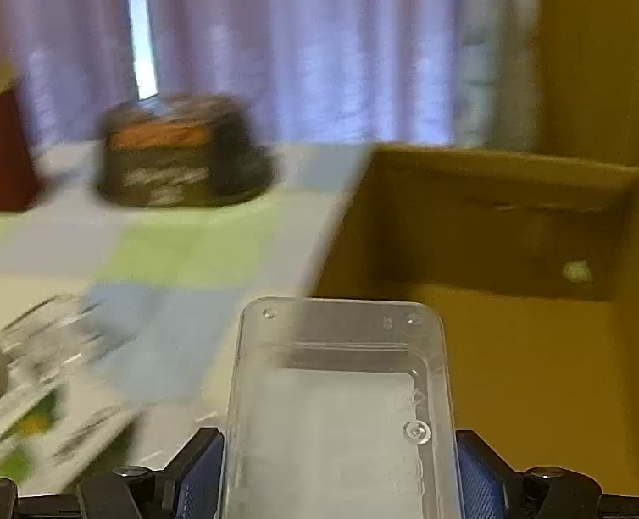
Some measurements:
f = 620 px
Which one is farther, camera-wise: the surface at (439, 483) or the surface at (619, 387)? the surface at (619, 387)
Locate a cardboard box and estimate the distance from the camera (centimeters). (509, 317), 48.8 centimetres
